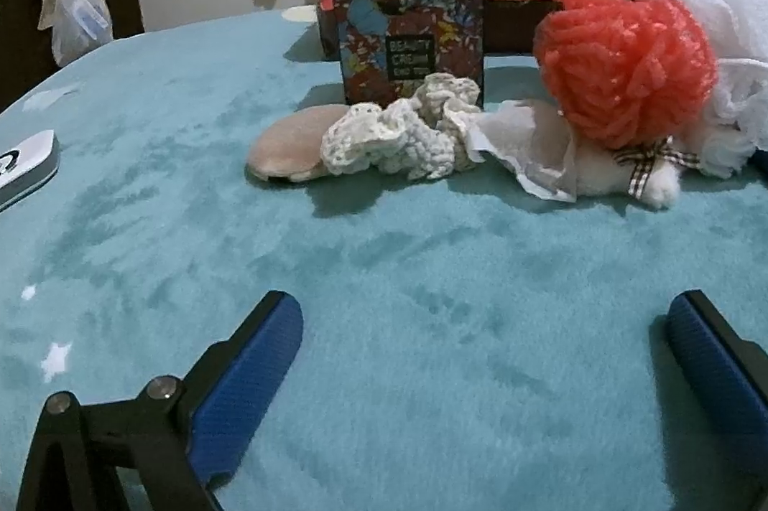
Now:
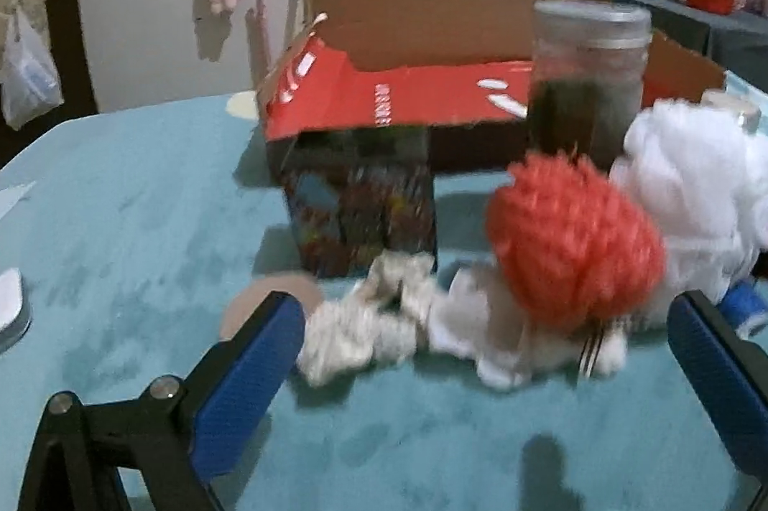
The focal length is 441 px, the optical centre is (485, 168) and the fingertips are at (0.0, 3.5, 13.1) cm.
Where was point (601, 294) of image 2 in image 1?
[653, 79]
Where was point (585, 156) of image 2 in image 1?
out of view
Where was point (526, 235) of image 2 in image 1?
[575, 39]
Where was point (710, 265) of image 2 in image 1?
[764, 97]
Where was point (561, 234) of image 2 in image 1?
[610, 25]
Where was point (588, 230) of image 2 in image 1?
[638, 19]
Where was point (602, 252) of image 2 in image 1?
[652, 38]
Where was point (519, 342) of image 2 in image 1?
[564, 158]
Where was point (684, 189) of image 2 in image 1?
[732, 14]
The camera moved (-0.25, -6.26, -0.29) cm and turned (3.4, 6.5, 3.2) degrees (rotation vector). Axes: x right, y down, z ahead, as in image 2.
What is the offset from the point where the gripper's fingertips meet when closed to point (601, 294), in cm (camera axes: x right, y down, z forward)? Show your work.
Match in image 1: (653, 79)
Lens distortion: small
Without the rotation = (653, 79) rotated by (-3.4, -6.5, -3.2) degrees = (592, 101)
Shift in y = 101 - 294 = -193 px
Pixels from centre = 101 - 168 = -67 px
Depth = (focal length * move down - pixels from centre * move ahead) / shift = (441 * (-6.26) - (-67) * (-0.29)) / (-193) = (-2760.66 - 19.43) / (-193) = -2780.09 / (-193) = 14.4 cm
Right of the camera ~ 4.0 cm
Down from the camera ~ 4.4 cm
From the fingertips = (right, down, depth) - fingertips = (4.0, 4.4, 14.4) - (0.0, 3.5, 13.1) = (4.0, 0.9, 1.3) cm
Between the fingers? maybe
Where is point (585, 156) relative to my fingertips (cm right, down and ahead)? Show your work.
Match in image 1: out of view, so can't triangulate
Estimated depth ~ 19.7 cm
Right of the camera = (x - centre x) * depth / focal length = (585 - 485) * 19.7 / 441 = 4.5 cm
Down from the camera = (y - centre y) * depth / focal length = (156 - 168) * 19.7 / 441 = -0.5 cm
From the fingertips = (right, down, depth) - fingertips = (4.5, -0.5, 19.7) - (0.0, 3.5, 13.1) = (4.5, -4.0, 6.6) cm
Between the fingers? no
